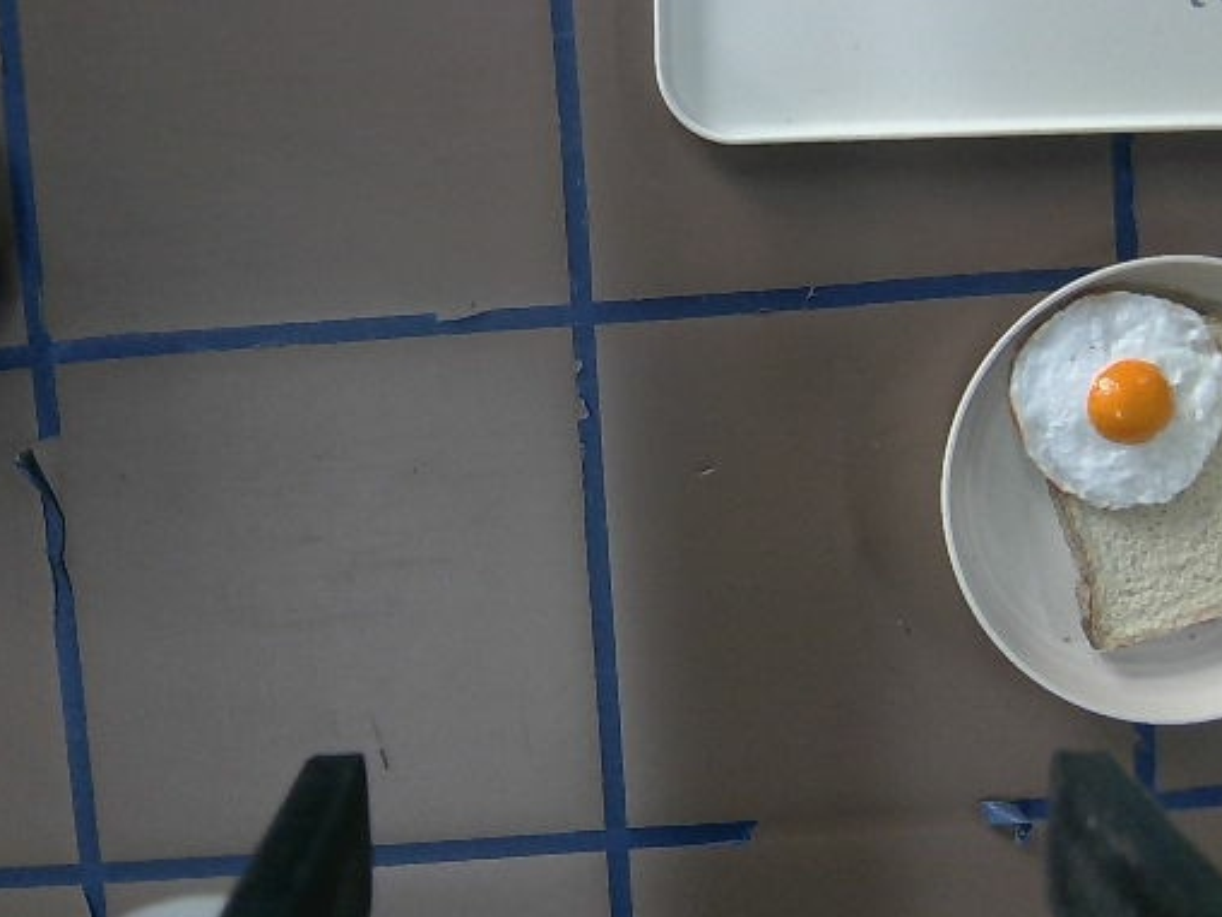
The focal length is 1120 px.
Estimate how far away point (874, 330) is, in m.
0.489
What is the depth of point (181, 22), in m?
0.482
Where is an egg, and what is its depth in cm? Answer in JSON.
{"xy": [1122, 391], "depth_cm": 45.4}
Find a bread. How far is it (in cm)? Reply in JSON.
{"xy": [1218, 552], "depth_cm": 47.4}
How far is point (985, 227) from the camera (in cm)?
48.6
